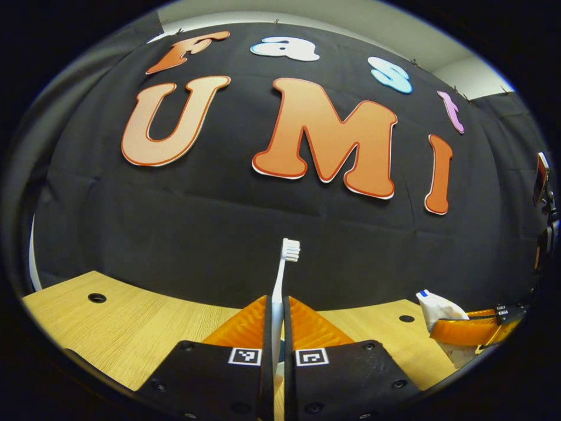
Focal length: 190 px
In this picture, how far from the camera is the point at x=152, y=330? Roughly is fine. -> 24 cm
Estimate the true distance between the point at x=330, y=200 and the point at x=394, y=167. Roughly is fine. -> 23 cm
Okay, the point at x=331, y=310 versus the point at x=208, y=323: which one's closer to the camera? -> The point at x=208, y=323
